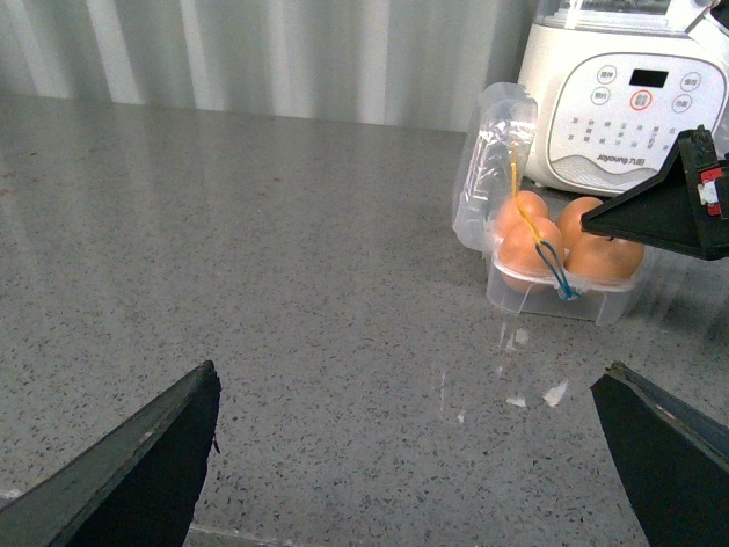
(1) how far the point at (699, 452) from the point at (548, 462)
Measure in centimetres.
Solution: roughly 17.0 cm
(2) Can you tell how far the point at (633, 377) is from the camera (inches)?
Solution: roughly 3.7 in
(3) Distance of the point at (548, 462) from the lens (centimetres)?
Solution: roughly 22.6 cm
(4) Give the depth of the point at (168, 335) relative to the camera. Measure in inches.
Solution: roughly 11.6 in
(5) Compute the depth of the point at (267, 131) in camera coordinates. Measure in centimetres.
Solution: roughly 71.7 cm
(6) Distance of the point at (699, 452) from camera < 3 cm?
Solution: no
